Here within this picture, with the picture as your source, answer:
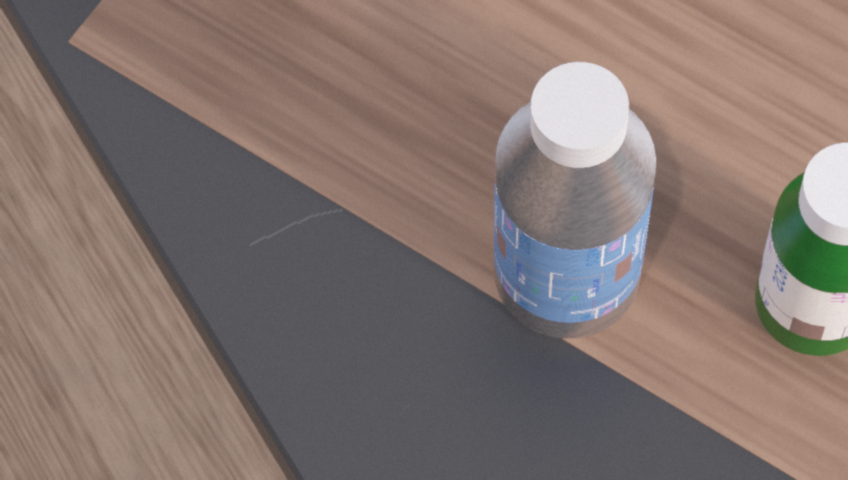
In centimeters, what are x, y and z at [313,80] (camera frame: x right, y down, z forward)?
(-4.0, -5.8, 93.8)

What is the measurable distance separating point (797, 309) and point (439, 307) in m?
0.127

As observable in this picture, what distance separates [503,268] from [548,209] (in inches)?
2.64

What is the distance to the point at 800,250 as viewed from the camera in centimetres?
82.9

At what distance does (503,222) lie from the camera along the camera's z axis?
2.755ft

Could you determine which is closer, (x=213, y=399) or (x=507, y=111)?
(x=507, y=111)

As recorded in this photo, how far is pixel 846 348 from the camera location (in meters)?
0.888

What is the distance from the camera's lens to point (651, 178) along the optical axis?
0.819 m

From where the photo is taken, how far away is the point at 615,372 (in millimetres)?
889

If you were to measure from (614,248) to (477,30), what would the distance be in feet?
0.475

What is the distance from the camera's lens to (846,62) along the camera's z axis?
93.6 cm

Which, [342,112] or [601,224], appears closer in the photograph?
[601,224]

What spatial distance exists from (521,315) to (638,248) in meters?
0.058

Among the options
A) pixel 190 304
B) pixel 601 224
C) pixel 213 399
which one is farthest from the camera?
pixel 213 399

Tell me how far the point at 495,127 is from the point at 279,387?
125mm

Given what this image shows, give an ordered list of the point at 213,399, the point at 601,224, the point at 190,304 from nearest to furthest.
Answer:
1. the point at 601,224
2. the point at 190,304
3. the point at 213,399

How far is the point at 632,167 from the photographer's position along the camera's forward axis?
0.808 m

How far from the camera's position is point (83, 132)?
939mm

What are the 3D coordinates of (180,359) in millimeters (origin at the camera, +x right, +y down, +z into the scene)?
(-165, 81, 1742)

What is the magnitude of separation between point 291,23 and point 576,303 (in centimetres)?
16.5

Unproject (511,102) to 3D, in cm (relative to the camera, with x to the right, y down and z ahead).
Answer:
(3.2, -5.0, 93.2)

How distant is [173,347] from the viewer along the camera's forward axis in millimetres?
1746

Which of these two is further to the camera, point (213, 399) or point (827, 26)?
point (213, 399)
